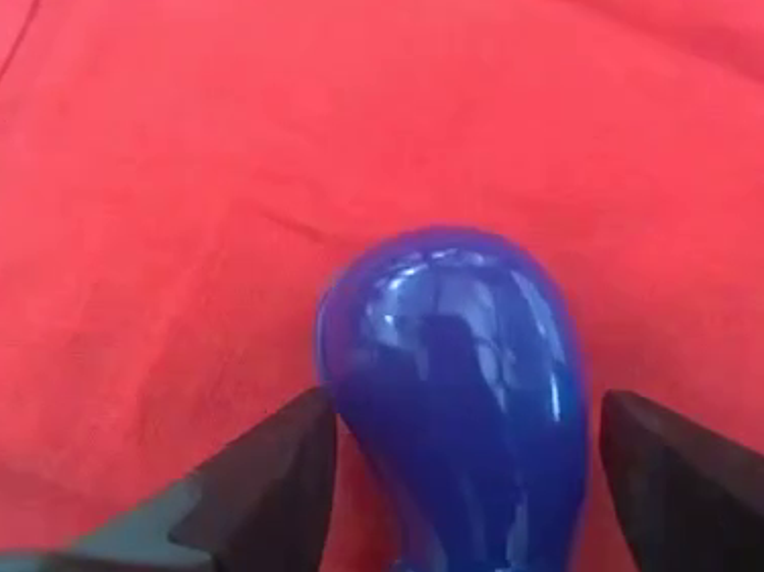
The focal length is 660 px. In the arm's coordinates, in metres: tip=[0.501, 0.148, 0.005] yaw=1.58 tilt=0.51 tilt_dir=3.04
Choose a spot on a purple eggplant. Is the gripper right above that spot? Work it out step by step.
Purple eggplant: at (457, 406)
Spot straight below the gripper: (458, 431)
Offset right in the image ≈ -0.002 m
Offset up in the image ≈ 0.004 m
Image right, in the arm's axes = (cos(yaw), sin(yaw)) = (cos(1.58), sin(1.58)) = (-0.009, 1.000)
Image up, in the arm's axes = (-sin(yaw), cos(yaw)) = (-1.000, -0.009)
Move = offset right · image right + offset up · image up = -0.002 · (-0.009, 1.000) + 0.004 · (-1.000, -0.009) = (-0.004, -0.002) m
Goal = tip + move = (0.501, 0.148) + (-0.004, -0.002) = (0.497, 0.146) m
Distance to move = √((-0.004)² + (-0.002)²) = 0.004 m
Lined up (within 0.02 m)? 0.004 < 0.02, so yes
